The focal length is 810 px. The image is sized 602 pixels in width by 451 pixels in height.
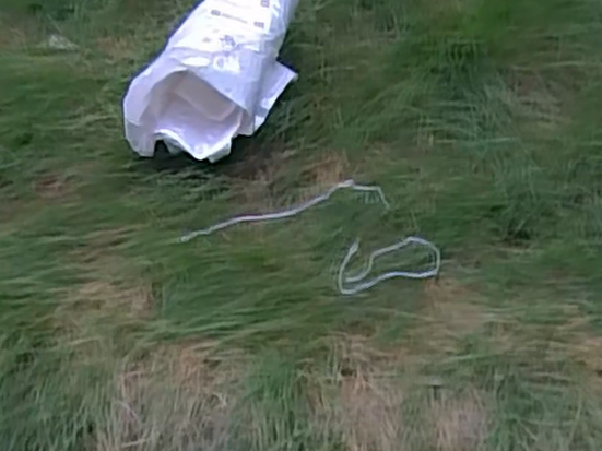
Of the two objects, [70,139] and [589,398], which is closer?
[589,398]

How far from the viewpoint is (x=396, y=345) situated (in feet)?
2.511

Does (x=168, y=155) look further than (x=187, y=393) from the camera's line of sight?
Yes

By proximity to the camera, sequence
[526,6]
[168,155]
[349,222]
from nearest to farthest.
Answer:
[349,222], [168,155], [526,6]

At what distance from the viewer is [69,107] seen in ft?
3.323

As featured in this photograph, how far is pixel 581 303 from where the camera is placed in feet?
2.742

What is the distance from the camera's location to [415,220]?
2.938 feet

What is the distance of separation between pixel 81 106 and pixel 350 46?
37.9 cm

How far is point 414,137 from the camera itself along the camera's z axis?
100.6 cm

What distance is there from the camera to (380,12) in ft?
3.761

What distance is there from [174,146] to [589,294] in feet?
1.580

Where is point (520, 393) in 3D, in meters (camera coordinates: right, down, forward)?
(0.183, 0.141, 0.683)

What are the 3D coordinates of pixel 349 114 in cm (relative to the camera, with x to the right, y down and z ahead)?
(5.9, -13.7, 101.5)

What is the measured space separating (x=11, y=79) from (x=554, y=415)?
0.766 m

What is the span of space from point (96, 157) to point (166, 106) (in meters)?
0.107

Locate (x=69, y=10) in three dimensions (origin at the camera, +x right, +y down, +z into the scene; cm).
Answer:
(-34.0, -31.6, 118.5)

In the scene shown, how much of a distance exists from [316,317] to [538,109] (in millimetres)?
438

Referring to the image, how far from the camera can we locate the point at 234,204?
941mm

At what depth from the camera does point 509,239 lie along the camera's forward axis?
899 mm

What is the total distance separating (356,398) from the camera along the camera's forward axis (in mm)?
687

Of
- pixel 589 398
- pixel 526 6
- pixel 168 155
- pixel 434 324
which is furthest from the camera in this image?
pixel 526 6

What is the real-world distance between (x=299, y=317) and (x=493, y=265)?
22.5 centimetres

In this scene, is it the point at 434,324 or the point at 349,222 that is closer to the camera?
the point at 434,324
